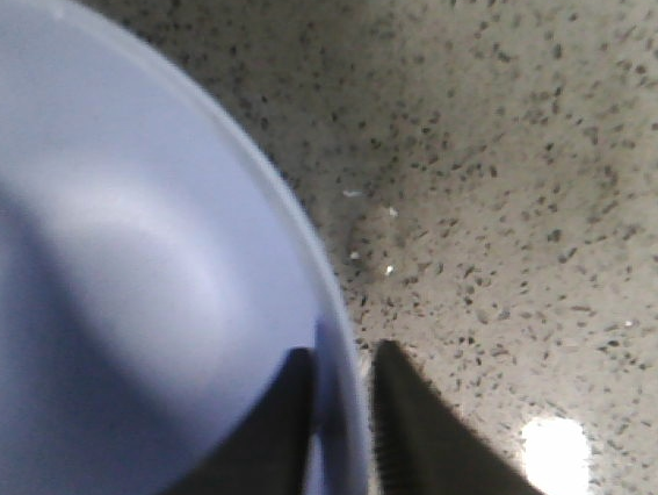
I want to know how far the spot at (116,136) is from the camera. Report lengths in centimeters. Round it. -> 13 centimeters
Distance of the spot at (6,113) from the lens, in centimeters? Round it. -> 13 centimeters
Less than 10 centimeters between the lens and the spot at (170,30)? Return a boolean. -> false
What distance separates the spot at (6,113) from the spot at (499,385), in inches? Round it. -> 5 inches
